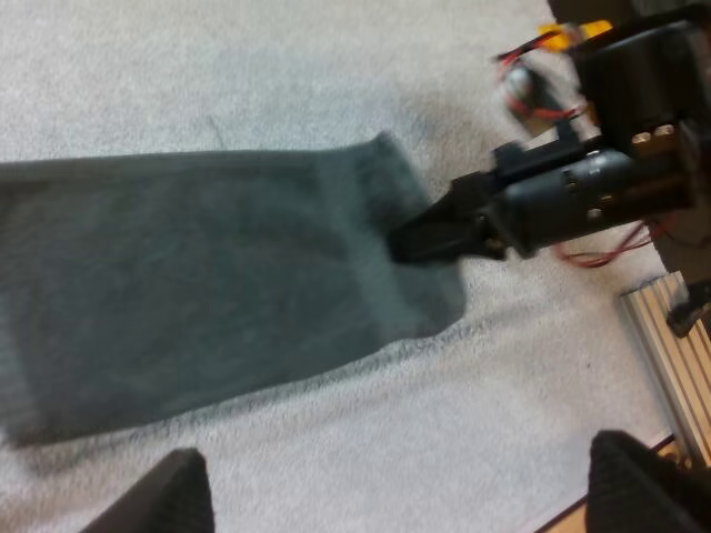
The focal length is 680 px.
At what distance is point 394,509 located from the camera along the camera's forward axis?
42.1 centimetres

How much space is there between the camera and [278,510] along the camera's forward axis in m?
0.378

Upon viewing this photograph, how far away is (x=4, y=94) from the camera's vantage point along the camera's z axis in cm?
37.6

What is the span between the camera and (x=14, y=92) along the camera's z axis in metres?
0.379
